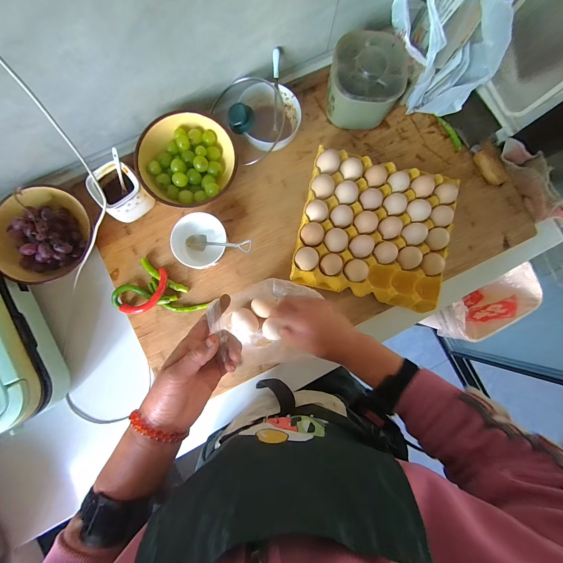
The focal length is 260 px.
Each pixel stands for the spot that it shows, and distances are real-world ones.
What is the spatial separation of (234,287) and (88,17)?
1.393 feet

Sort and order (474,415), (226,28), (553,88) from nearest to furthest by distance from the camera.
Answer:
(474,415)
(226,28)
(553,88)

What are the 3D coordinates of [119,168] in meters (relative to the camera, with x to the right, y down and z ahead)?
(-0.290, -0.203, 0.467)

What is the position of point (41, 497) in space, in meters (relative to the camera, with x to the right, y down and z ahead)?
(-0.478, 0.431, 0.520)

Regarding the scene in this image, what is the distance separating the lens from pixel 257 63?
500mm

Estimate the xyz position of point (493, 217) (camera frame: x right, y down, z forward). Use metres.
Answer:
(0.465, -0.141, 0.574)

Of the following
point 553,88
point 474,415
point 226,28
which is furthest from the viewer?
point 553,88

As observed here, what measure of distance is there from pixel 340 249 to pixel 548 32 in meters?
0.488

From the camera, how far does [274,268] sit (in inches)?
20.94

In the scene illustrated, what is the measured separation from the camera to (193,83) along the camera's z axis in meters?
0.484

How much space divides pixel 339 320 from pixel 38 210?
57.1cm

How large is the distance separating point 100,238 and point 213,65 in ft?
1.287

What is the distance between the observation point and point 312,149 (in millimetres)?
562

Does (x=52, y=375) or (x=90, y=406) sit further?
(x=90, y=406)

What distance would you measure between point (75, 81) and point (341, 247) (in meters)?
0.491

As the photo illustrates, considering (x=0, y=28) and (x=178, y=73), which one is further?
(x=178, y=73)

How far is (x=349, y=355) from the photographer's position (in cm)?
36.5

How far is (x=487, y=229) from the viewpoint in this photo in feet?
1.875

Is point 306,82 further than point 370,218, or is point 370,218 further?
point 306,82

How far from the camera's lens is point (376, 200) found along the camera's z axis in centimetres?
52.0

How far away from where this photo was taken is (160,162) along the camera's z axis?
0.495m

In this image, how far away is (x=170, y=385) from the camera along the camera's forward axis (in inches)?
10.91

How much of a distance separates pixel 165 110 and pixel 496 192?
71.7 cm
